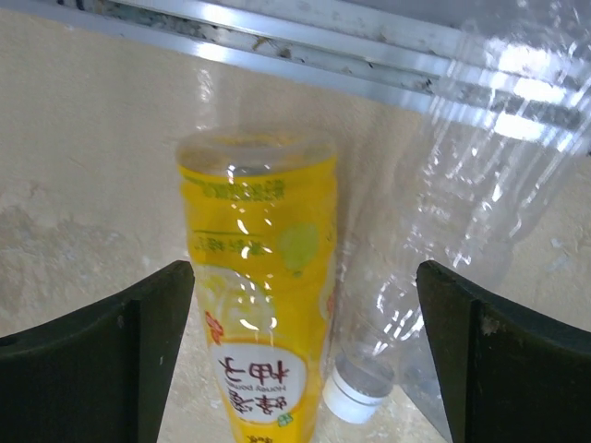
TCP to the yellow bottle at [259, 175] along tool axis = 2.2 cm.
side shift to align with the yellow bottle at [259, 175] = 1.6 cm left.
